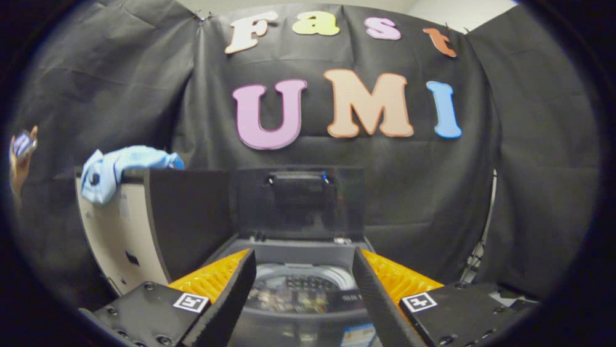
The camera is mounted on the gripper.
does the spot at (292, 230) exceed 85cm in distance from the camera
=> Nope
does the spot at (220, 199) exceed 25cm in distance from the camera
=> Yep
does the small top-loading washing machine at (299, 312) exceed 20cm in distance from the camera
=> Yep
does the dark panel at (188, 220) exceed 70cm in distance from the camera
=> Nope
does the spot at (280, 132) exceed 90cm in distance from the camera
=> Nope
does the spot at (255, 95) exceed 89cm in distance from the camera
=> Nope
